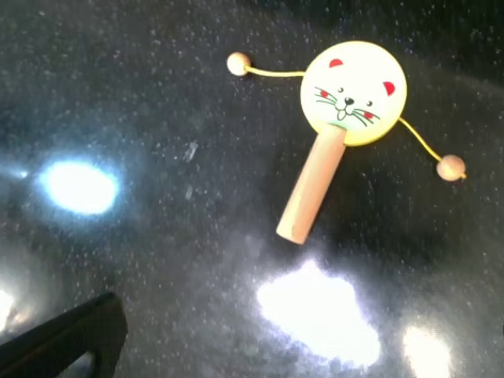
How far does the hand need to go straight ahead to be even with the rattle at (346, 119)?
88 mm
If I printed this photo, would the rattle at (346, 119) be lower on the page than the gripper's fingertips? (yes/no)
No
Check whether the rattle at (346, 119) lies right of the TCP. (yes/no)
Yes
